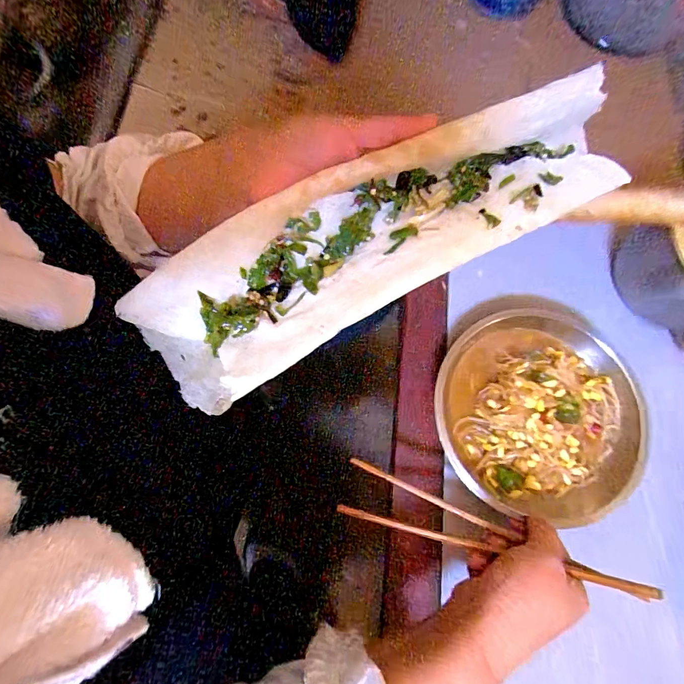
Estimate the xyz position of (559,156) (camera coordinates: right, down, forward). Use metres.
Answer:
(0.145, -0.125, 0.253)

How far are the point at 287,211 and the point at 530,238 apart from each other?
1.025 ft

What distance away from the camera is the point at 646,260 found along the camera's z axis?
1.298ft

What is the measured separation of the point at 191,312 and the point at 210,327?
0.060ft

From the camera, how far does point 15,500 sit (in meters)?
0.183

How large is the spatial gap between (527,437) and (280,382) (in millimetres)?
243

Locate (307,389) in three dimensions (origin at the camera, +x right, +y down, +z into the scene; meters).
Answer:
(-0.036, 0.048, 0.396)

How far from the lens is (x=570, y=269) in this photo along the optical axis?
44.5 cm

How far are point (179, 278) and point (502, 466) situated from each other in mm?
334

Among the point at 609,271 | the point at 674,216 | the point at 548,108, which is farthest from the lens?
the point at 609,271

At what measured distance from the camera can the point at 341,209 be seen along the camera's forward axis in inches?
10.14

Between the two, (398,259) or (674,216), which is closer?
(398,259)

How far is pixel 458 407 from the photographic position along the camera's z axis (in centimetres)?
39.5

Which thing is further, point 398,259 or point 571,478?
point 571,478

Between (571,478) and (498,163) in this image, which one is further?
(571,478)

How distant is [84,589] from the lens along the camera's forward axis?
18.3 centimetres

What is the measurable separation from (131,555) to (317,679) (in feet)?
0.485

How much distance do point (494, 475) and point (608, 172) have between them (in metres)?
0.270

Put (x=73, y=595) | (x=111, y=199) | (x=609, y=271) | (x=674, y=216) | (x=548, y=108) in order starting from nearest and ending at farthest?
1. (x=73, y=595)
2. (x=548, y=108)
3. (x=111, y=199)
4. (x=674, y=216)
5. (x=609, y=271)

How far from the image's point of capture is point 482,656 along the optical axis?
255 mm

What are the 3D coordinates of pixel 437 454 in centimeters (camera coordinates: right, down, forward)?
(9.4, 11.1, 39.7)

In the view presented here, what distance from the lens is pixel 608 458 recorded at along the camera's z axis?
1.269 feet

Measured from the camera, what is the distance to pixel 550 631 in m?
0.278
